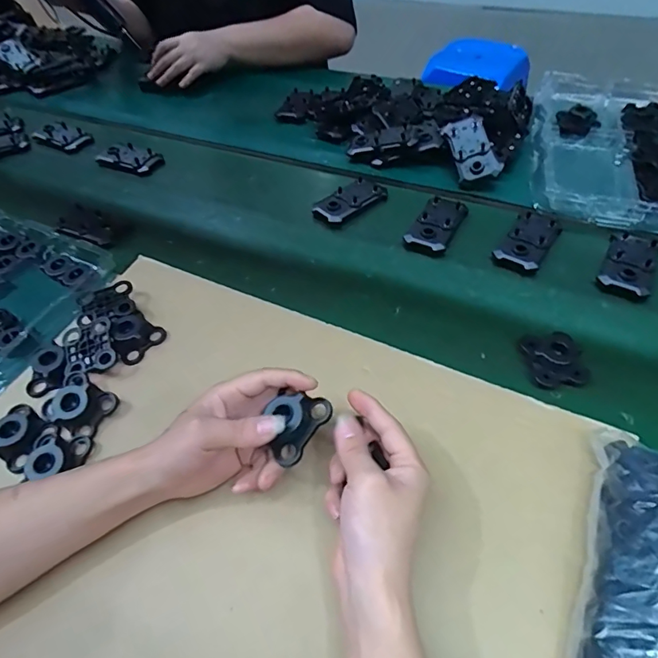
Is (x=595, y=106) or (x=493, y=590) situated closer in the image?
(x=493, y=590)

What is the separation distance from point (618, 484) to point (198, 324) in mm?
407

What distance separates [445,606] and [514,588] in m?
0.052

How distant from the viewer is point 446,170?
0.648 m

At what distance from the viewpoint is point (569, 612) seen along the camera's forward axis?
309mm

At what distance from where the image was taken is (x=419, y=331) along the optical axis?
50.1 centimetres

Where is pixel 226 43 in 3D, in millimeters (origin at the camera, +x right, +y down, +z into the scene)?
(-186, -520, 832)

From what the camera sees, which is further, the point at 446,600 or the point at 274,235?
the point at 274,235

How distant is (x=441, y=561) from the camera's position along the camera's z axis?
351 mm

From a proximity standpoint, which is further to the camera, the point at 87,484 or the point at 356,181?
the point at 356,181

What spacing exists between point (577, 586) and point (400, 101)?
0.685 m

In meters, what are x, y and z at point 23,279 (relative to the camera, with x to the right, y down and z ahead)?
(-0.381, -0.061, 0.569)

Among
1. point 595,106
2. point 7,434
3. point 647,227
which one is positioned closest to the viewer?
point 7,434

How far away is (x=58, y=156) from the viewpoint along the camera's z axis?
2.600ft

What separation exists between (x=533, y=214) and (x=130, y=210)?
56.2cm

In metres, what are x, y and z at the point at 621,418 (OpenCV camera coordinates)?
(0.266, 0.081, 0.414)

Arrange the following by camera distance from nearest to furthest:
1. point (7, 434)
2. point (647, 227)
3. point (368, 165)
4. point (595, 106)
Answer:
point (7, 434) → point (647, 227) → point (368, 165) → point (595, 106)

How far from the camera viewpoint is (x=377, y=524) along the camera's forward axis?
0.926ft

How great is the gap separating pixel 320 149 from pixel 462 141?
233 millimetres

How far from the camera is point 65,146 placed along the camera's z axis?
31.07 inches

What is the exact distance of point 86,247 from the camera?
576 mm

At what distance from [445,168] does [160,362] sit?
1.525 feet

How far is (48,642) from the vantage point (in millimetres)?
320
